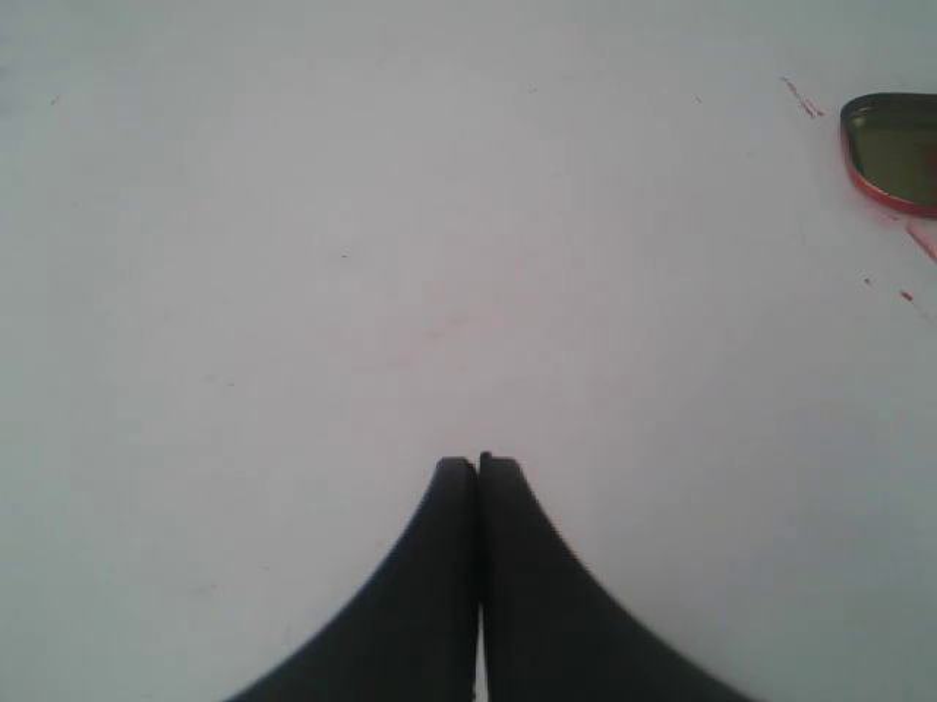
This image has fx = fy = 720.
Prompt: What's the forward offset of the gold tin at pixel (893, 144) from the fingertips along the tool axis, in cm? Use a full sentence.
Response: Measured along the approach axis, the fingertips are short of the gold tin at pixel (893, 144) by 27 cm.

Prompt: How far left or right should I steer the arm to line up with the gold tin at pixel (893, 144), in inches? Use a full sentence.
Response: Laterally, the gold tin at pixel (893, 144) lies away from the gripper tips by 8 in right.

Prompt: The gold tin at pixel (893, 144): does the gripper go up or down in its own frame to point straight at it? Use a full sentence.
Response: For pointing at the gold tin at pixel (893, 144), the required vertical shift in gripper coordinates is up.

